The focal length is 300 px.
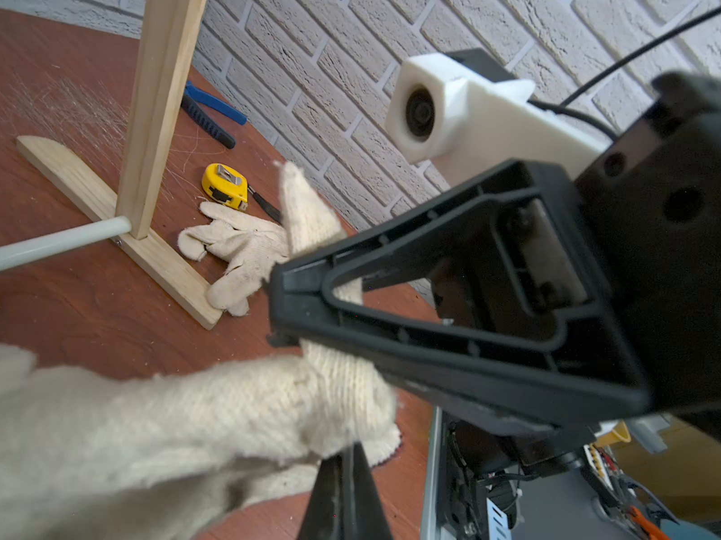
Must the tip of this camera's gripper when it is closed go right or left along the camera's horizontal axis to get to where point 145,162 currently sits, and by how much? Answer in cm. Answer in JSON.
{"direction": "left", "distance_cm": 15.3}

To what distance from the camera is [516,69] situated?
48.8 centimetres

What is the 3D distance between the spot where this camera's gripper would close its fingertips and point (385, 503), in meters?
0.248

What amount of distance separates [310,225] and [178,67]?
6.79 inches

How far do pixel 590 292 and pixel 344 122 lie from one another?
0.590m

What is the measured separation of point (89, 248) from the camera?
0.795 feet

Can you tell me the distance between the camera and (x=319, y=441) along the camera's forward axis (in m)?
0.068

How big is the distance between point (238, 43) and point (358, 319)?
711 mm

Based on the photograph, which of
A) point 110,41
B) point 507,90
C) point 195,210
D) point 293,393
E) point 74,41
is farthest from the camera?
point 110,41

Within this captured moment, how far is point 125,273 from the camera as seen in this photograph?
250mm

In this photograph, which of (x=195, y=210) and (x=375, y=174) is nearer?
(x=195, y=210)

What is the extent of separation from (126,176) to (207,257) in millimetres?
109

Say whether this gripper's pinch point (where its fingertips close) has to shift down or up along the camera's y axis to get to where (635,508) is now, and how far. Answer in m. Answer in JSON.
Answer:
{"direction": "down", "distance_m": 0.370}

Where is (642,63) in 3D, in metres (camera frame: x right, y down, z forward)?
(0.387, -0.266, 0.447)

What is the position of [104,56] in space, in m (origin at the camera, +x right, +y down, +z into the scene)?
(-0.353, -0.275, 0.408)

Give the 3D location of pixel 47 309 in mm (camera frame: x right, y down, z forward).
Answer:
(-220, 26, 200)

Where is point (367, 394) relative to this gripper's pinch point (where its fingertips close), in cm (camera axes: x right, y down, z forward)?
(0.6, -2.7, -2.7)

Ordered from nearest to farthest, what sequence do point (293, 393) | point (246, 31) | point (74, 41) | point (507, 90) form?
point (293, 393)
point (507, 90)
point (74, 41)
point (246, 31)

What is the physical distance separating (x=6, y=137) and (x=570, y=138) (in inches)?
16.23

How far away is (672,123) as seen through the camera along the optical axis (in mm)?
76

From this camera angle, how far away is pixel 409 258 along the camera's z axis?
3.58 inches

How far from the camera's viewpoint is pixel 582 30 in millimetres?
453

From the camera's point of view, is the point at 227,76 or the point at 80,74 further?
the point at 227,76

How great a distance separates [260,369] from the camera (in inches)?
2.66

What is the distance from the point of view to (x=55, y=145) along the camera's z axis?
0.879 feet

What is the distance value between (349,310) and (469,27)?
57.6 centimetres

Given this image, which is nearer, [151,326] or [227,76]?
[151,326]
